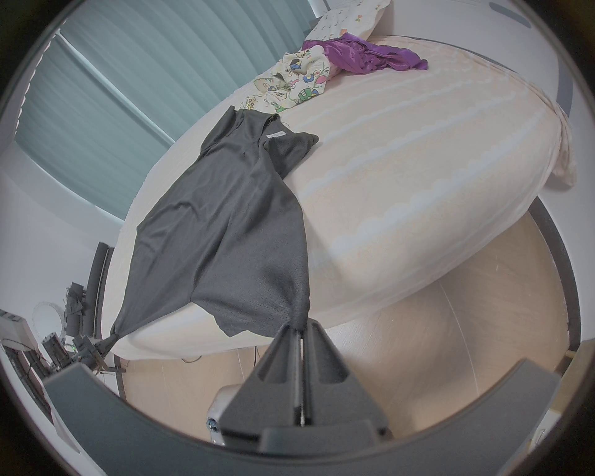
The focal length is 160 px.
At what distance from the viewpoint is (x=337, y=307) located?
0.538 ft

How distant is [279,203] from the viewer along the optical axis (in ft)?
0.56

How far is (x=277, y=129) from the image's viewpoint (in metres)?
0.27

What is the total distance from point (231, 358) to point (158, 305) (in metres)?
0.56

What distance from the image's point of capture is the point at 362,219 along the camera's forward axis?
0.462 ft

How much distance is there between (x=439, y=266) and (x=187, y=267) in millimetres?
343

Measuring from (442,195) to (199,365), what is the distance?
1.10 m

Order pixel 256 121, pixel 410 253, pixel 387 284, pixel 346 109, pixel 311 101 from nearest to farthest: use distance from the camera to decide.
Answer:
1. pixel 410 253
2. pixel 387 284
3. pixel 346 109
4. pixel 311 101
5. pixel 256 121

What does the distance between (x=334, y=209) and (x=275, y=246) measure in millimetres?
69

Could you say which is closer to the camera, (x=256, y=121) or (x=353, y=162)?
(x=353, y=162)

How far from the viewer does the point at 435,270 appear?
163mm

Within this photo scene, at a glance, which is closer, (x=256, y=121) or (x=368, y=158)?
(x=368, y=158)

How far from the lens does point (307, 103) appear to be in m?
0.28

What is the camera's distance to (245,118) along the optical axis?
0.34 m

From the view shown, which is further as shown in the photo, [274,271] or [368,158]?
[368,158]

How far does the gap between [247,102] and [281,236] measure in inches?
17.24

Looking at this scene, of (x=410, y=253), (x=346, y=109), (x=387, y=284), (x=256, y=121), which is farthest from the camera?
(x=256, y=121)

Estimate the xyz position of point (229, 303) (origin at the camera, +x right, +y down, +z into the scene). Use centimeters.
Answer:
(-6.9, 6.7, 15.1)

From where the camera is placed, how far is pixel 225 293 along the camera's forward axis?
0.511 feet

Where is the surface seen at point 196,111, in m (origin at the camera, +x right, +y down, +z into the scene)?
(-0.950, -1.190, 1.104)

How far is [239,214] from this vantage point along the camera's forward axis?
18.6 cm

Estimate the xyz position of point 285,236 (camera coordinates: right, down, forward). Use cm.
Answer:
(-1.1, -0.1, 15.4)

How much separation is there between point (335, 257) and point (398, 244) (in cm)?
5.9
